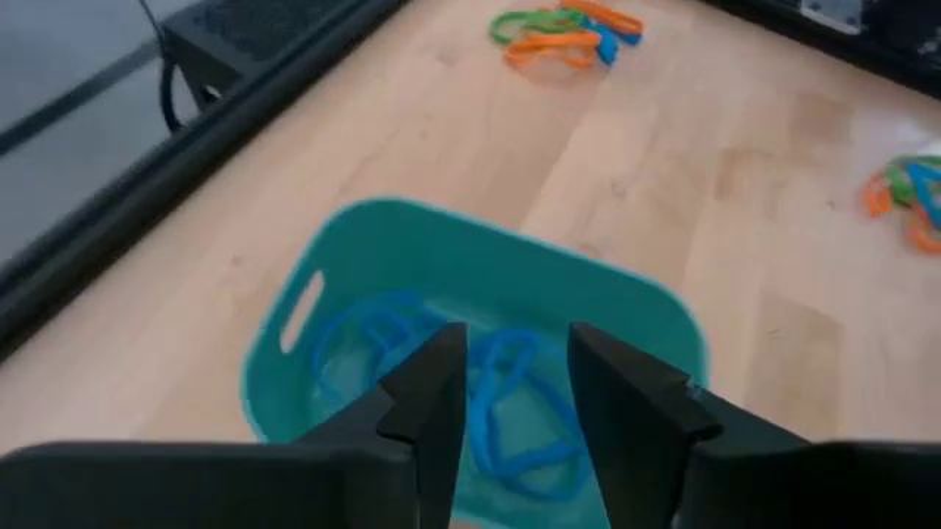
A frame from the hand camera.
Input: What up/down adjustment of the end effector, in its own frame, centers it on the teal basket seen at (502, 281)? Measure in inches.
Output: down 0.9
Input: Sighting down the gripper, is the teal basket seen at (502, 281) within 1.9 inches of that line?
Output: yes
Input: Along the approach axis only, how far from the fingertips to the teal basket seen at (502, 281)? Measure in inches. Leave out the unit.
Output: 3.9
